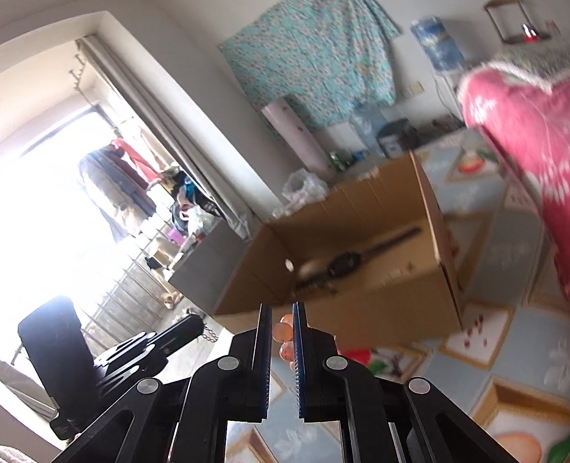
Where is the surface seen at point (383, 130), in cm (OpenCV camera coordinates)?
(67.5, -70.4, 164.0)

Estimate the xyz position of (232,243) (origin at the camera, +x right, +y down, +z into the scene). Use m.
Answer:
(-0.339, 0.079, 1.698)

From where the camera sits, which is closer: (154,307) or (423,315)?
(423,315)

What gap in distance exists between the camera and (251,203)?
2.08 metres

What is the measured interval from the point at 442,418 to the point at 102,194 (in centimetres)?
225.7

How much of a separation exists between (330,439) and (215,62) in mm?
2404

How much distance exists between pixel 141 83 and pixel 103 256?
1.56 metres

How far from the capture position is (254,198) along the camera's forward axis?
79.80 inches

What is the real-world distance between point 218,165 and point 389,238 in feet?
5.76

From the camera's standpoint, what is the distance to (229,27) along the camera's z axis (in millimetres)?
1615

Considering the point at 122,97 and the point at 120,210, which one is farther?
the point at 120,210

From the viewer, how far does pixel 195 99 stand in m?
1.61

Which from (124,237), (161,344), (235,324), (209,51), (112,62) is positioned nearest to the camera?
(161,344)

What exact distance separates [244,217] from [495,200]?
6.196 feet

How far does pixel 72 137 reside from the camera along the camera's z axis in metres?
2.05

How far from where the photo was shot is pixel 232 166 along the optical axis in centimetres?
188.5

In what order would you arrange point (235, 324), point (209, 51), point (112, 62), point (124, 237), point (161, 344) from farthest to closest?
point (124, 237), point (209, 51), point (112, 62), point (235, 324), point (161, 344)

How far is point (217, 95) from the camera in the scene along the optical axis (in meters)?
1.78

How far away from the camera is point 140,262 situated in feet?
7.52

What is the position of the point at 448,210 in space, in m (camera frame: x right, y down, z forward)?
(0.230, -0.033, 0.323)

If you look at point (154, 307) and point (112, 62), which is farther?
point (154, 307)

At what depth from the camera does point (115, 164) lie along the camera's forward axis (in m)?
1.82

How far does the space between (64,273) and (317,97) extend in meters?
2.64
